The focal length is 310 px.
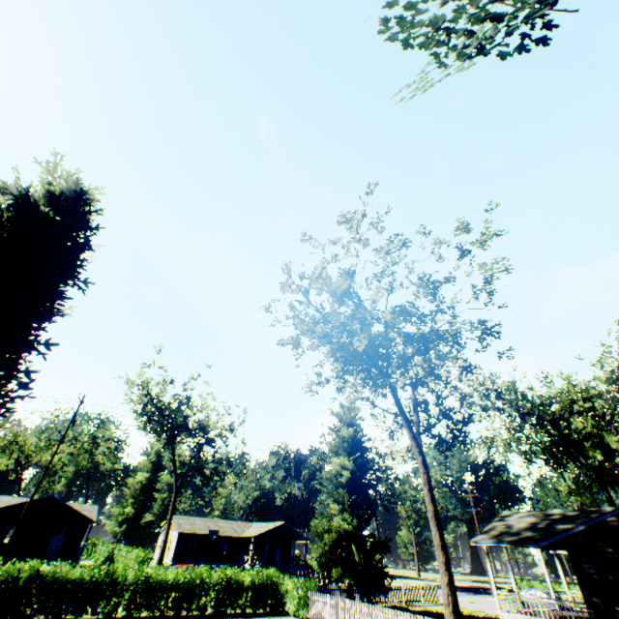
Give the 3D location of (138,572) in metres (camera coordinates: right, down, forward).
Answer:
(-9.82, 15.10, 17.80)

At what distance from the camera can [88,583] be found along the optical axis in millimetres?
16594

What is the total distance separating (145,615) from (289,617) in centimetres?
855

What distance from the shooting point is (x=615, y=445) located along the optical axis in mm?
29953

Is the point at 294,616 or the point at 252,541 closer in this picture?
the point at 294,616

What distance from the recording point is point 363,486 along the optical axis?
28312 mm

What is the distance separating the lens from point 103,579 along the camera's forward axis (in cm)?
1683

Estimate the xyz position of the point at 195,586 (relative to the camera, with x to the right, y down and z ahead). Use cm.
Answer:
(-718, 1751, 1956)

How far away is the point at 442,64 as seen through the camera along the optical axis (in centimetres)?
775

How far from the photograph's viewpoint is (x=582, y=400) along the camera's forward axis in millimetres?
34812

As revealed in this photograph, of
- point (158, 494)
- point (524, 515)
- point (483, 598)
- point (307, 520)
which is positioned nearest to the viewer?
point (524, 515)

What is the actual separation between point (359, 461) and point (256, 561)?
1478 inches

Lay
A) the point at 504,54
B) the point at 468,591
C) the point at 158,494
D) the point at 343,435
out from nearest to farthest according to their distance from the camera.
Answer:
the point at 504,54 → the point at 343,435 → the point at 468,591 → the point at 158,494

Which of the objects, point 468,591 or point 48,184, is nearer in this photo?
point 48,184

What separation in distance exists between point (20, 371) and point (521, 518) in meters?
32.4

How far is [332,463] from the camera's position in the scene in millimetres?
29000

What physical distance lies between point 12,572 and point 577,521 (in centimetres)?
3213

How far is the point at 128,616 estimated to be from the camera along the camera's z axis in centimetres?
1680

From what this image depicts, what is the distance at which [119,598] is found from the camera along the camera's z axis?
1697 cm

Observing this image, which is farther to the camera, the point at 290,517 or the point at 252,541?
the point at 290,517

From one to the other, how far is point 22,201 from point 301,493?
69.2 m

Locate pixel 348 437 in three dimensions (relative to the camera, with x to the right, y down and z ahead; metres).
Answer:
(3.85, 12.61, 30.45)

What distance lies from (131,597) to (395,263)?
2447 cm
